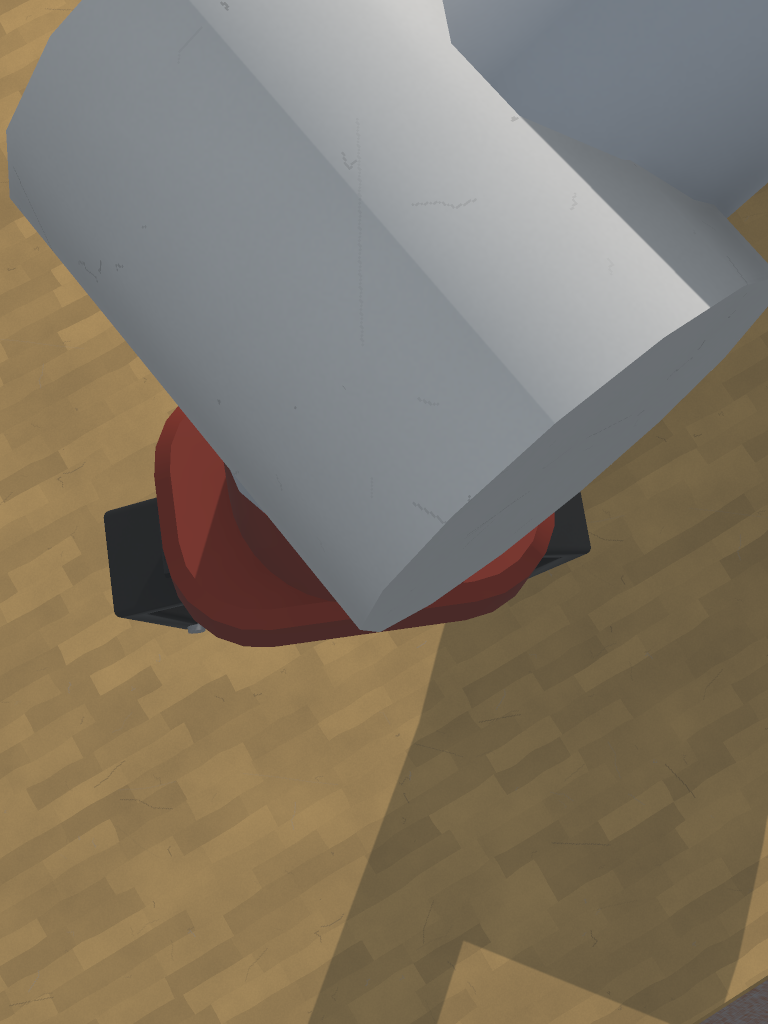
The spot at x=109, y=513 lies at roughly thirty-nine centimetres from the camera.
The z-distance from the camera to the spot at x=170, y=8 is twenty centimetres.
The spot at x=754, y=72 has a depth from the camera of twenty centimetres.
